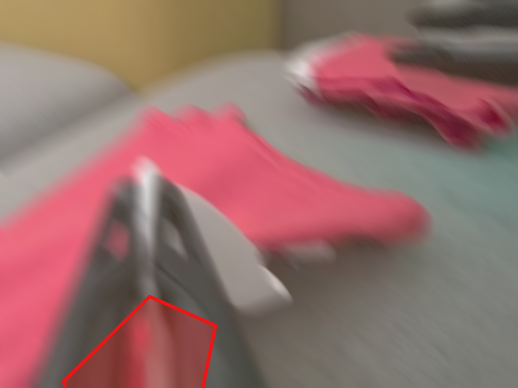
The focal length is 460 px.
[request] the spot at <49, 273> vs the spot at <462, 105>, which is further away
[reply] The spot at <462, 105>
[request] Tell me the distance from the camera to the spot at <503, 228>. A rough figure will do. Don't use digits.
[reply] Two hundred eighty-five millimetres
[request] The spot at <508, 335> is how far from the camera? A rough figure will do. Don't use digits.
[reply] Two hundred twenty-four millimetres
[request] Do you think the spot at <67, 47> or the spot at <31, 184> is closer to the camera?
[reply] The spot at <31, 184>
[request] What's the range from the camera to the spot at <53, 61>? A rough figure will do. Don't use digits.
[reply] Six hundred forty-two millimetres
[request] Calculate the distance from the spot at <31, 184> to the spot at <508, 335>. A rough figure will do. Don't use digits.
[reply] Two hundred eighty-seven millimetres
